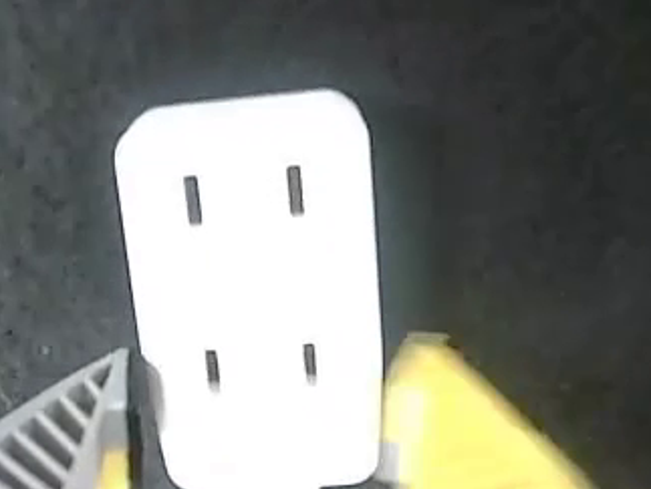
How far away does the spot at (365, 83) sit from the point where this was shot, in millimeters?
125

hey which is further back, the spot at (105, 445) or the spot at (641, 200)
spot at (641, 200)

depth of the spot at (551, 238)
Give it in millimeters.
132

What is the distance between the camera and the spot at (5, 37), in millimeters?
121

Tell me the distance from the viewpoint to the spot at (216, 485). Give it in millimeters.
123

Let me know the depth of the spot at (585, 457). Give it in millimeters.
141

